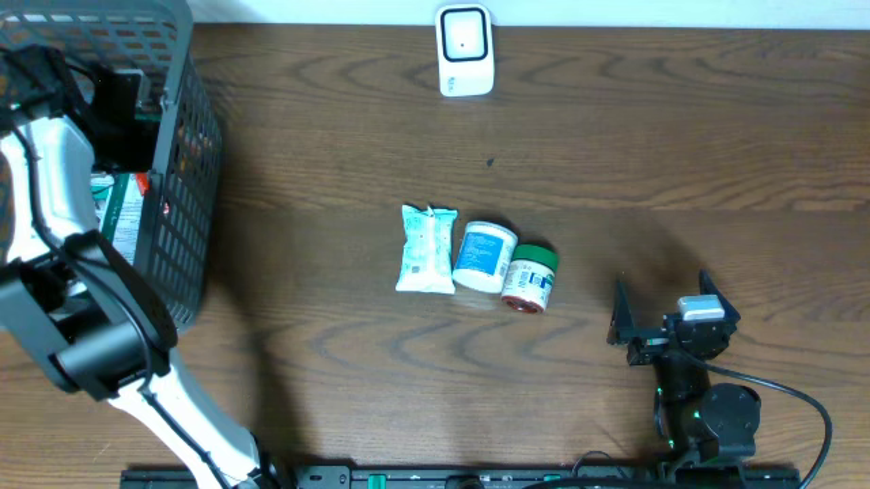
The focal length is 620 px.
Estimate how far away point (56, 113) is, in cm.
59.4
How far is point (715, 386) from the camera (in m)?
0.61
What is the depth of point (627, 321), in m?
0.71
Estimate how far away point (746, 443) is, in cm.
58.2
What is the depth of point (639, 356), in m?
0.72
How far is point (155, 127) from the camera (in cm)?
77.8
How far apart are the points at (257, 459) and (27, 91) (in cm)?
46.4
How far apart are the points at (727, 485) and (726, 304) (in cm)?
19.7
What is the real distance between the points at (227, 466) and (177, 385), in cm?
13.1
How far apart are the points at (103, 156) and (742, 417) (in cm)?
74.1
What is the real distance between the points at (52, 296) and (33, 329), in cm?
4.1
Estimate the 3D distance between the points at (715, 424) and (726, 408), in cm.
2.0
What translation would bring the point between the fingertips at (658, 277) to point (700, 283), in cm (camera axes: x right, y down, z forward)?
4.9, 0.6, -0.7
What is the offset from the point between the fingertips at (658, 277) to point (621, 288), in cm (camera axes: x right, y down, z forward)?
-5.0, 1.2, -1.5
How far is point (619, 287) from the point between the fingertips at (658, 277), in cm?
5.5
